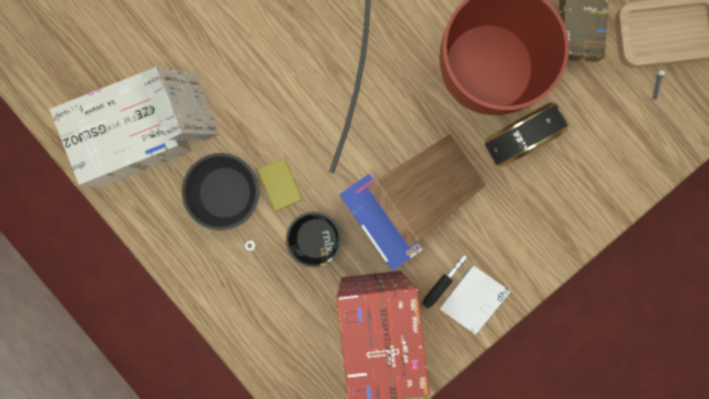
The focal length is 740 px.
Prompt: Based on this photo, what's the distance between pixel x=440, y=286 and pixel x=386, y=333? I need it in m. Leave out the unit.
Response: 0.223

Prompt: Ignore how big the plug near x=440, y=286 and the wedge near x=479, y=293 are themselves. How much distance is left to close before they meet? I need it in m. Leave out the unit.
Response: 0.006

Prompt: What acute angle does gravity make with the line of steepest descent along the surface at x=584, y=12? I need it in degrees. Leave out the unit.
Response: 90

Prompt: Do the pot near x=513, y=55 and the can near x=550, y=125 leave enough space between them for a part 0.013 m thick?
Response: Nope.

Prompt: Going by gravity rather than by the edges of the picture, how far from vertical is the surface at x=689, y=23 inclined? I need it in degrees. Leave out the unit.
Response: 90

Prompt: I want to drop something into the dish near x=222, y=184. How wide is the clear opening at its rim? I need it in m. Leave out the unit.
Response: 0.076

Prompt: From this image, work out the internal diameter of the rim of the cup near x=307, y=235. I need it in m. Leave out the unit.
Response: 0.053

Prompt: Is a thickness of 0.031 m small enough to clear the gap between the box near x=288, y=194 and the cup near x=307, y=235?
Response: Nope.

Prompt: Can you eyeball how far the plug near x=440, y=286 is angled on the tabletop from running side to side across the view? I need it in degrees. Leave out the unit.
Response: 51

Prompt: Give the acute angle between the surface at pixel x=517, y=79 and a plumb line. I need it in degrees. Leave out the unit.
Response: 90

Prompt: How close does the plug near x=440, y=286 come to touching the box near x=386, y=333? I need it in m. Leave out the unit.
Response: 0.019

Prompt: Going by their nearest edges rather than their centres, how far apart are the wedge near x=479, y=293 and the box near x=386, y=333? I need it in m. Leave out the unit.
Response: 0.038

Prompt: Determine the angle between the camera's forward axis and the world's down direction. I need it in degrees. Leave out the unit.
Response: 2

